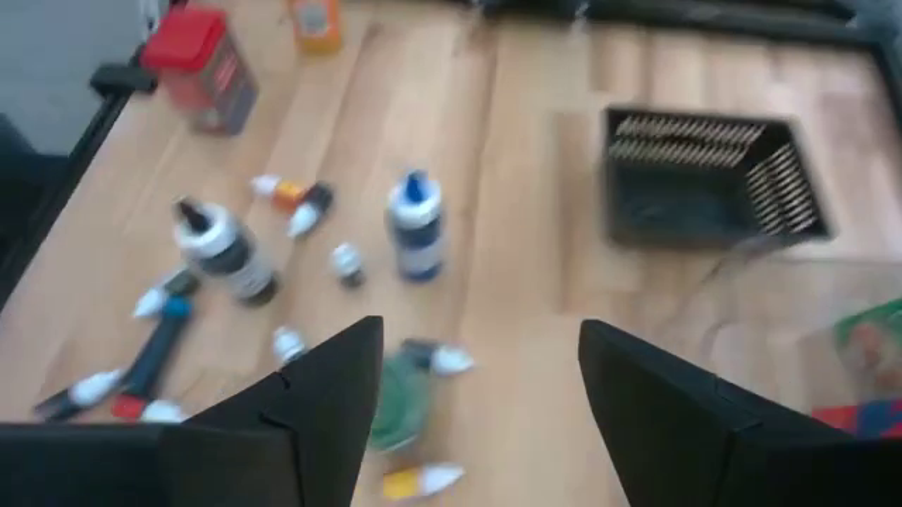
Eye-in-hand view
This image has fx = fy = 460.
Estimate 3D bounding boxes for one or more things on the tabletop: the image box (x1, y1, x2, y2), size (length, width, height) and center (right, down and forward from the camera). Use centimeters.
- white bottle with black cap: [175, 197, 278, 306], [3.5, 2.8, 10.6], [-13.9, 0.6, 29.4] cm
- white bottle with blue cap: [388, 170, 444, 282], [3.3, 3.1, 10.1], [-2.2, -1.0, 30.9] cm
- small glue tube: [331, 242, 365, 289], [1.9, 1.8, 3.7], [-7.4, 1.1, 33.2] cm
- small glue tube: [251, 175, 309, 213], [4.6, 2.0, 1.8], [-13.8, -4.9, 36.9] cm
- small glue tube: [288, 183, 334, 238], [4.8, 1.8, 1.6], [-11.1, -3.2, 36.3] cm
- black plastic basket: [602, 107, 830, 248], [14.8, 10.3, 4.8], [19.5, -5.5, 36.8] cm

